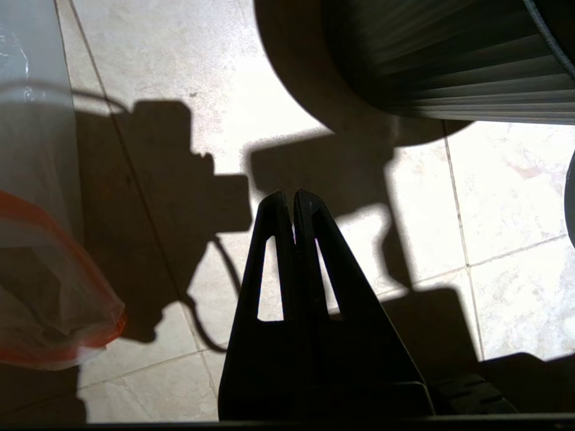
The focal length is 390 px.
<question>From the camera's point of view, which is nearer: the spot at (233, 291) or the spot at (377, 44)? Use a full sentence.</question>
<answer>Looking at the spot at (233, 291) and the spot at (377, 44), the camera sits closer to the spot at (377, 44).</answer>
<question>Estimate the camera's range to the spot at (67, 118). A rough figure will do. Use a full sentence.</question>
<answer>The camera is separated from the spot at (67, 118) by 344 mm.</answer>
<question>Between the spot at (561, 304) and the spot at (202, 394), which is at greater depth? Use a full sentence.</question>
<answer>Of the spot at (561, 304) and the spot at (202, 394), the camera is farther from the spot at (561, 304).</answer>
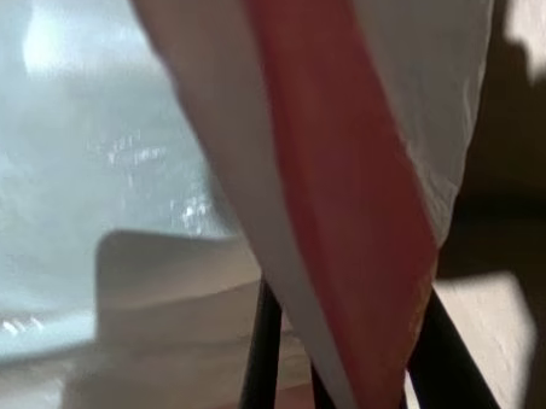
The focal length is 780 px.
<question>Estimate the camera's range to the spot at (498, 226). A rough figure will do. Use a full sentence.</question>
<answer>The camera is separated from the spot at (498, 226) by 481 mm.</answer>
